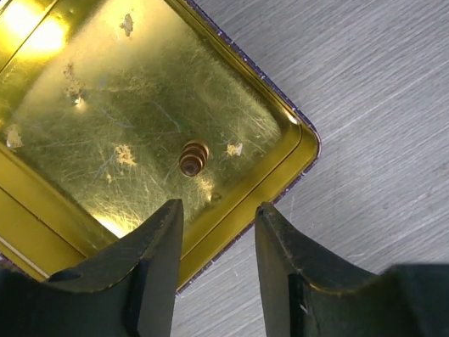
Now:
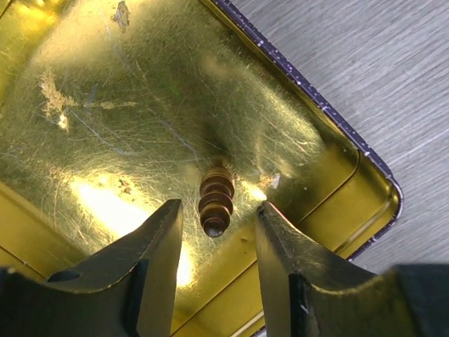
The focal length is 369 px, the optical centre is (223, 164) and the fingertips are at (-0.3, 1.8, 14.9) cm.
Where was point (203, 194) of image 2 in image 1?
[183, 152]
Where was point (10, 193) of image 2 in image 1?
[33, 158]
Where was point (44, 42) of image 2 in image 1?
[68, 42]
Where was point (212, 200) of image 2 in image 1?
[190, 153]
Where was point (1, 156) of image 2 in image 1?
[29, 128]
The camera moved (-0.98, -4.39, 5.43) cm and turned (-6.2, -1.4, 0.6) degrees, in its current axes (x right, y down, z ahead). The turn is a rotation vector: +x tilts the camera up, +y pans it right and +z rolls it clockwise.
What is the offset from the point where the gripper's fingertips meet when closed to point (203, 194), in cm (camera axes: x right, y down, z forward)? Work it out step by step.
Same point in image 1: (183, 152)
Lens distortion: small
Corrected for the turn = (183, 152) rotated by (6.2, 1.4, -0.6) degrees = (191, 112)
Parallax in y = 112 - 194 = -82 px
Pixels from centre = 112 - 164 = -52 px
Depth = (focal length * move down - pixels from centre * move ahead) / parallax = (369 * (-4.39) - (-52) * 5.43) / (-82) = (-1619.91 - (-282.36)) / (-82) = -1337.55 / (-82) = 16.3 cm
Right of the camera = (x - centre x) * depth / focal length = (203 - 223) * 16.3 / 369 = -0.9 cm
Down from the camera = (y - centre y) * depth / focal length = (194 - 164) * 16.3 / 369 = 1.3 cm
From the fingertips = (right, down, depth) - fingertips = (-0.9, 1.3, 16.3) - (-0.3, 1.8, 14.9) = (-0.6, -0.5, 1.4) cm
Would closing now pinch that exact spot? maybe
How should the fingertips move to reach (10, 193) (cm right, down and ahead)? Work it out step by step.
Same point in image 1: (33, 158)
Lens distortion: small
Corrected for the turn = (33, 158) rotated by (6.2, 1.4, -0.6) degrees = (43, 120)
Parallax in y = 120 - 193 = -73 px
Pixels from centre = 120 - 164 = -44 px
Depth = (focal length * move down - pixels from centre * move ahead) / parallax = (369 * (-4.39) - (-44) * 5.43) / (-73) = (-1619.91 - (-238.92)) / (-73) = -1380.99 / (-73) = 18.9 cm
Right of the camera ≈ -11.1 cm
Down from the camera ≈ 1.5 cm
From the fingertips = (right, down, depth) - fingertips = (-11.1, 1.5, 18.9) - (-0.3, 1.8, 14.9) = (-10.8, -0.3, 4.0) cm
Would closing now pinch that exact spot? no
